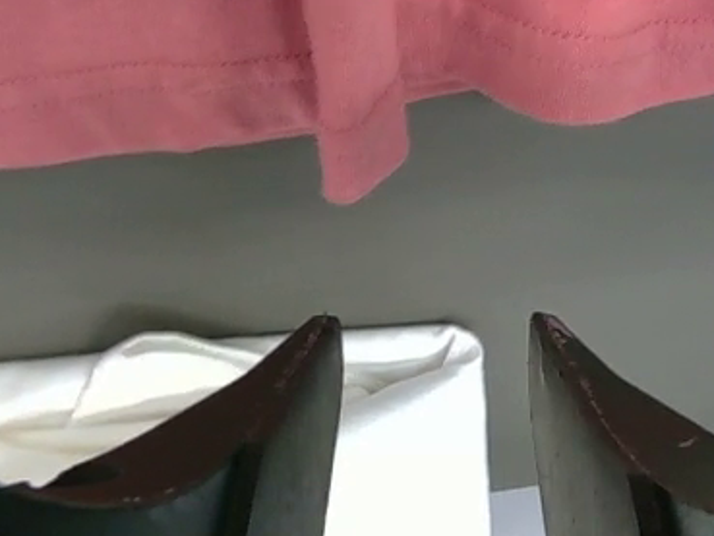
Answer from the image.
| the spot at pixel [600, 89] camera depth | 15 centimeters |
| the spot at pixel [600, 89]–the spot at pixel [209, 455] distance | 11 centimeters |
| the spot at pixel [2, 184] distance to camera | 19 centimeters |
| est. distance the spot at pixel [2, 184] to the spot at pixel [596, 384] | 15 centimeters |
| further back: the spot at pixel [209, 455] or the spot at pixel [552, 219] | The spot at pixel [552, 219] |
